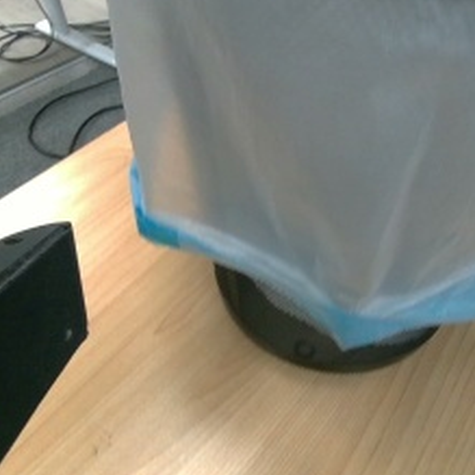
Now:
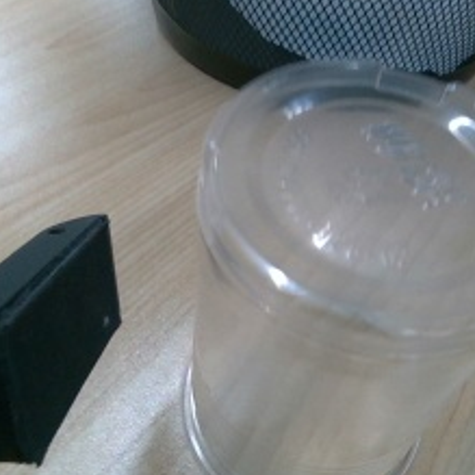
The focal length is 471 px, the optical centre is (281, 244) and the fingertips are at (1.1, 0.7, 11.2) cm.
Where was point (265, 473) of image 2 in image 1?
out of view
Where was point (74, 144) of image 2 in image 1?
[187, 419]
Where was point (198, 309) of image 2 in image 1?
out of view
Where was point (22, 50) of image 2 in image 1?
[139, 337]
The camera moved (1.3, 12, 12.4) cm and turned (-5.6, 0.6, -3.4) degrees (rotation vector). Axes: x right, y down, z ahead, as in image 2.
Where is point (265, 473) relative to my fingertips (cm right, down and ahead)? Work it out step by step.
Same point in image 1: out of view, so can't triangulate
Depth by eye ≈ 10.2 cm
Right of the camera = (x - centre x) × depth / focal length = (265 - 281) × 10.2 / 471 = -0.3 cm
Down from the camera = (y - centre y) × depth / focal length = (473 - 244) × 10.2 / 471 = 5.0 cm
Offset = (right, down, depth) - fingertips = (-0.3, 5.0, 10.2) - (1.1, 0.7, 11.2) = (-1.4, 4.3, -1.0) cm
Between the fingers? no
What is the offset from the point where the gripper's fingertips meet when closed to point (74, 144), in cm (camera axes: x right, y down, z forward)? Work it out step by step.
Same point in image 1: (187, 419)
Lens distortion: small
Corrected for the turn = (187, 419) rotated by (5.6, -0.6, 3.4) degrees = (176, 363)
Shift in y = 363 - 144 = 219 px
Pixels from centre = 363 - 244 = 119 px
Depth = (focal length × move down - pixels from centre × move ahead) / shift = (471 × 12 - 119 × 12.4) / 219 = (5652 - 1475.6) / 219 = 4176.4 / 219 = 19.1 cm
Right of the camera = (x - centre x) × depth / focal length = (74 - 281) × 19.1 / 471 = -8.4 cm
Down from the camera = (y - centre y) × depth / focal length = (144 - 244) × 19.1 / 471 = -4.1 cm
Offset = (right, down, depth) - fingertips = (-8.4, -4.1, 19.1) - (1.1, 0.7, 11.2) = (-9.5, -4.8, 7.9) cm
Between the fingers? no
